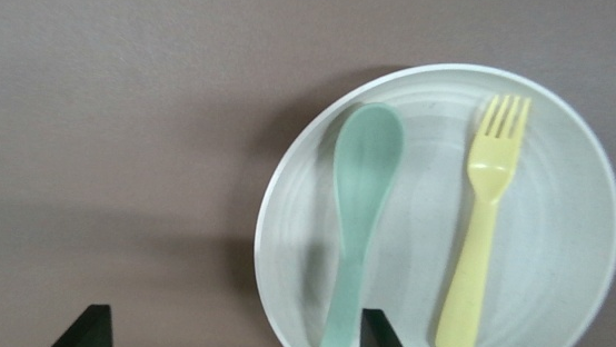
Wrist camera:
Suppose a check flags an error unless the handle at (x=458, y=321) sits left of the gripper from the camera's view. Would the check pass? no
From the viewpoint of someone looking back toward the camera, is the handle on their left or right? left
